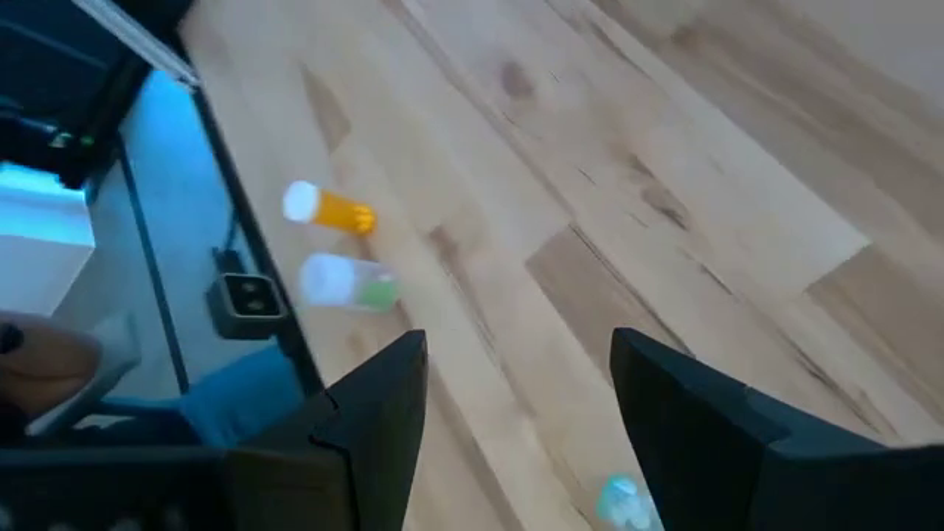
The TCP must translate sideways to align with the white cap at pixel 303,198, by 5.0 inches left.
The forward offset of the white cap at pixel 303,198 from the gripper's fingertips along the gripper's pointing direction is 8.5 inches.
